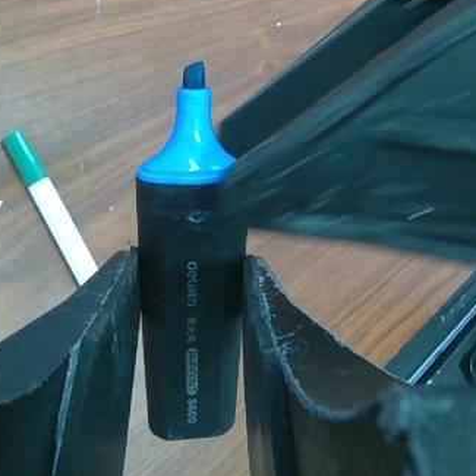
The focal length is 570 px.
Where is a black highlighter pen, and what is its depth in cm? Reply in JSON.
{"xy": [188, 341], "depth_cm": 14.1}
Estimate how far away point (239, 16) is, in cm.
44.7
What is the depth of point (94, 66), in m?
0.36
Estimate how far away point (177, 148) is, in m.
0.13
